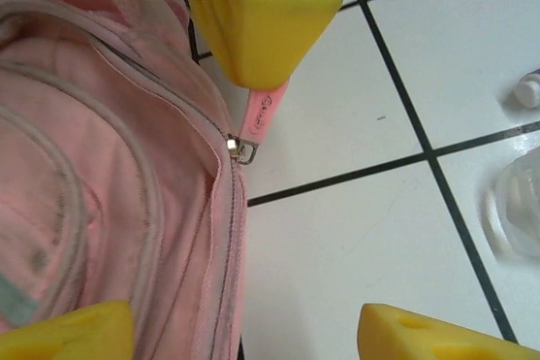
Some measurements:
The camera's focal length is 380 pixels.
* **the bag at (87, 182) distance (gripper tips):** 0.096 m
